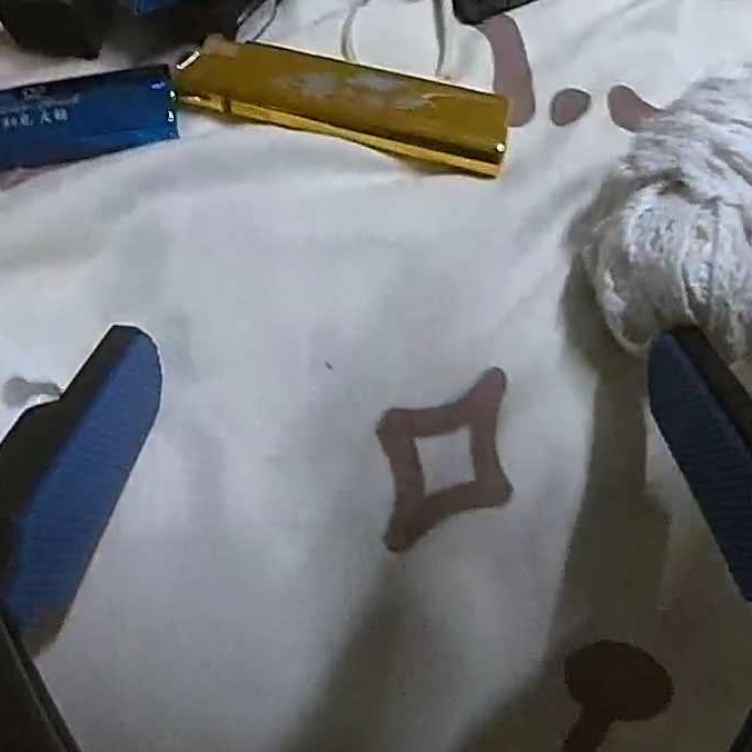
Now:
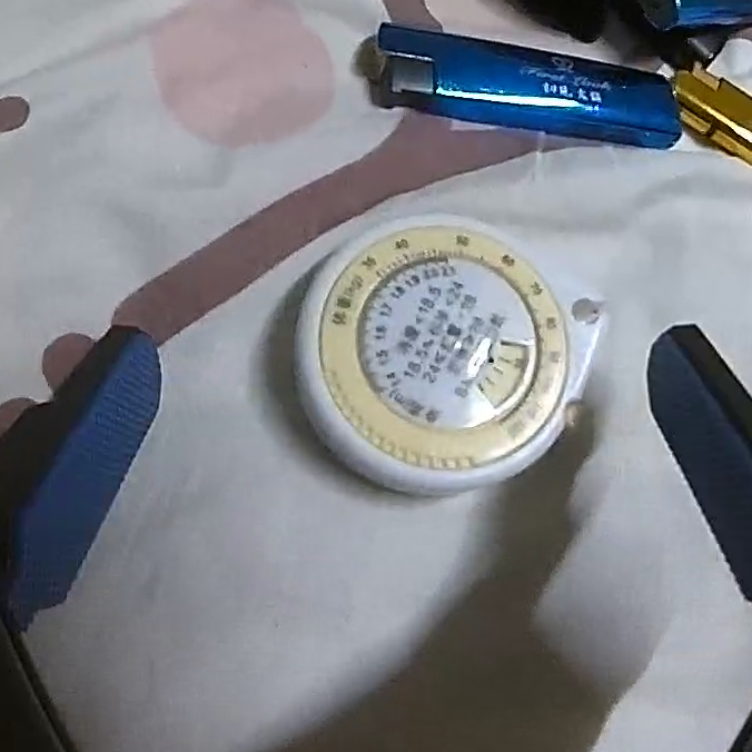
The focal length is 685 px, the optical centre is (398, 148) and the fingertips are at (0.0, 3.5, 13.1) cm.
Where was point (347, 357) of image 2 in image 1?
out of view
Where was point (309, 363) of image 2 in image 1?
out of view
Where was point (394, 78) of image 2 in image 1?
out of view
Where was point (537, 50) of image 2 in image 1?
[10, 88]
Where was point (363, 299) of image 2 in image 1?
out of view
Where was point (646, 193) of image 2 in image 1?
[119, 200]
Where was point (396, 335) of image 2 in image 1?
out of view
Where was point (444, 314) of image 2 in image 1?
out of view
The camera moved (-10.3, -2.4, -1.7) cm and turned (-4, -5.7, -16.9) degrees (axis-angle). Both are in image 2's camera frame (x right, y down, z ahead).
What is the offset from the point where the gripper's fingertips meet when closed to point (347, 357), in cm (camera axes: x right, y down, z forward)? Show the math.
In image 1: out of view, so can't triangulate
Depth: about 11.2 cm
Right of the camera = (x - centre x) * depth / focal length = (347 - 398) * 11.2 / 685 = -0.8 cm
Down from the camera = (y - centre y) * depth / focal length = (357 - 148) * 11.2 / 685 = 3.4 cm
Offset = (right, down, depth) - fingertips = (-0.8, 3.4, 11.2) - (0.0, 3.5, 13.1) = (-0.8, -0.1, -1.9) cm
If I closed now, would that point be between the fingertips? yes
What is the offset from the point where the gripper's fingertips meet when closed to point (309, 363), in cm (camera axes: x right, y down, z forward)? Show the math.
In image 1: out of view, so can't triangulate
Depth: about 11.1 cm
Right of the camera = (x - centre x) * depth / focal length = (309 - 398) * 11.1 / 685 = -1.4 cm
Down from the camera = (y - centre y) * depth / focal length = (363 - 148) * 11.1 / 685 = 3.5 cm
Offset = (right, down, depth) - fingertips = (-1.4, 3.5, 11.1) - (0.0, 3.5, 13.1) = (-1.4, 0.0, -2.0) cm
If I closed now, would that point be between the fingertips? yes
